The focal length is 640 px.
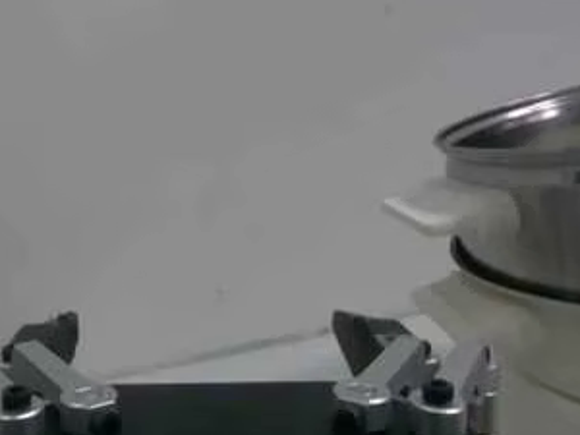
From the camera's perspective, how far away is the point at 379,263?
0.727 m

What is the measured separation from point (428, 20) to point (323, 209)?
0.734 ft

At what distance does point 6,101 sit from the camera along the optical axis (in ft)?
2.128

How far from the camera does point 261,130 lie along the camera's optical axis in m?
0.683

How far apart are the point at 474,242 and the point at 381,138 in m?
0.335

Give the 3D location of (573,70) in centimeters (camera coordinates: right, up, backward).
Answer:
(28.5, 15.2, -70.2)

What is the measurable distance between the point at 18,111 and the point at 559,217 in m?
0.549

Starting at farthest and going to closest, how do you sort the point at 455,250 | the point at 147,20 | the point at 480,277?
the point at 147,20 > the point at 455,250 > the point at 480,277

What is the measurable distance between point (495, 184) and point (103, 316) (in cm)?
50.1

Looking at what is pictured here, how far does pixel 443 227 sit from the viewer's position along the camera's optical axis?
337 mm

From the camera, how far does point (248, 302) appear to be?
2.369ft

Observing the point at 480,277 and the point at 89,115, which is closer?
the point at 480,277

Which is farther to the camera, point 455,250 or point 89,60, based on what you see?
point 89,60

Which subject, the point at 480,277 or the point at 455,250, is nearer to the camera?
the point at 480,277

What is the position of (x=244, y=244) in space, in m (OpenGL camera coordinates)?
(-0.052, -0.029, -0.708)

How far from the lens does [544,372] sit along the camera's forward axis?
1.160 ft

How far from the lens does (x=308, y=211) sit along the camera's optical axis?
27.84 inches

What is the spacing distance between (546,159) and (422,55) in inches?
15.90

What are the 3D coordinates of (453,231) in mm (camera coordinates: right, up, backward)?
(79, -6, -338)

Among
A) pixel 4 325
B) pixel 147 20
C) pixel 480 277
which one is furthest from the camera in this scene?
pixel 4 325

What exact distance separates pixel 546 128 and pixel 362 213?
9.68 inches

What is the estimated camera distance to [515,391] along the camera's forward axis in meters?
0.389

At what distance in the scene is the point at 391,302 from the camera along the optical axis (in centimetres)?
73.8
